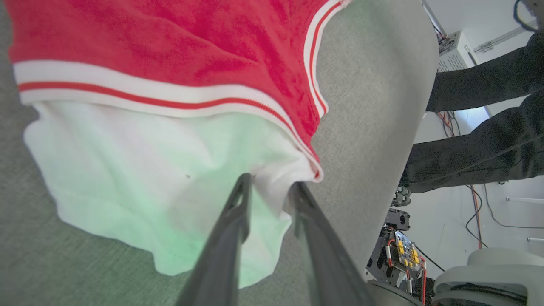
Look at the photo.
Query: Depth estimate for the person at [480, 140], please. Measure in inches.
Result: ~22.1 in
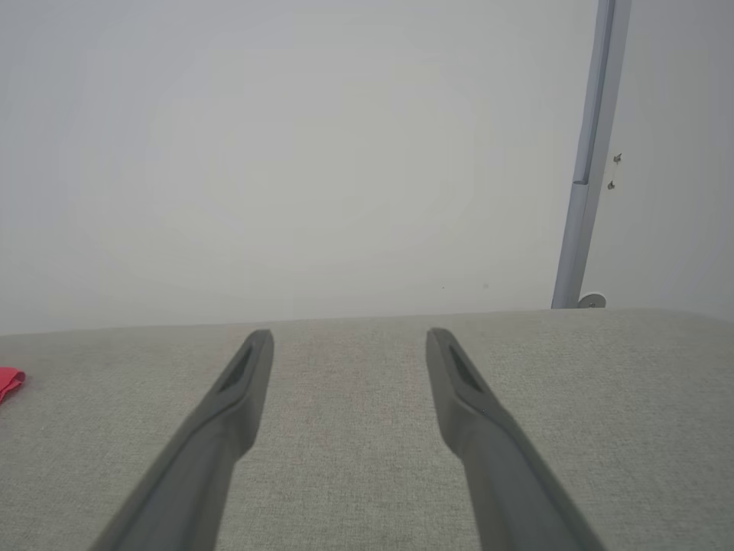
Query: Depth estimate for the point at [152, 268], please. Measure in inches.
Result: ~23.0 in
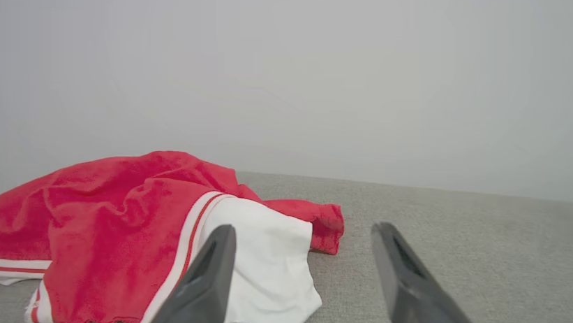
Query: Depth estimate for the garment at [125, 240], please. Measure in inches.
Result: ~11.3 in
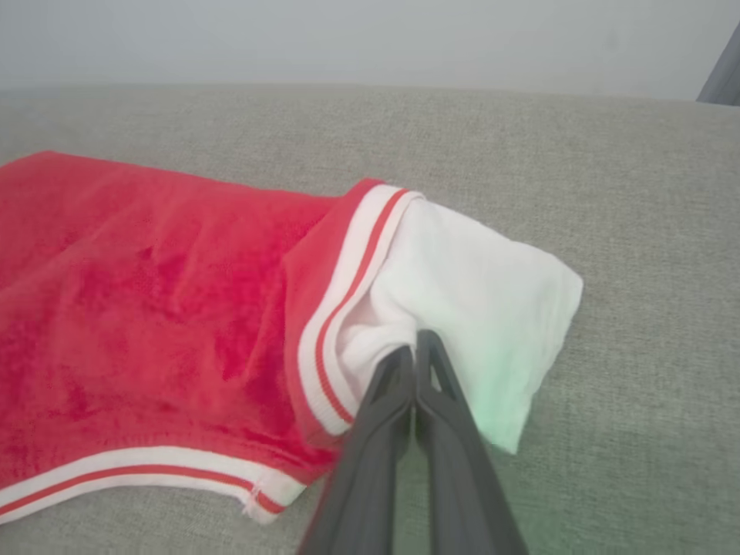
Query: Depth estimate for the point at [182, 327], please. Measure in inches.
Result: ~6.4 in
